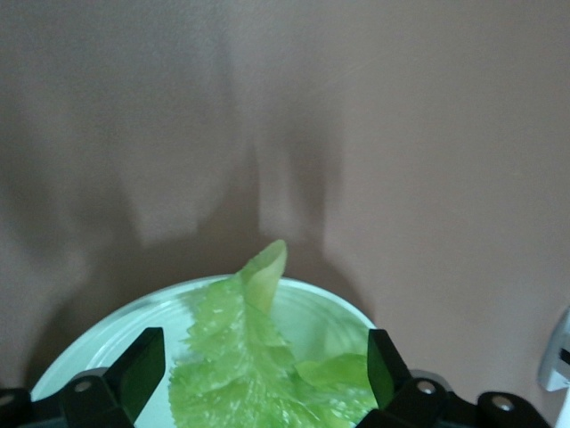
Which way and how far, on each of its three axes, should the hand travel to reach the leaf at 249,357 (metres)?
Answer:
left 0.007, then down 0.000, then back 0.008
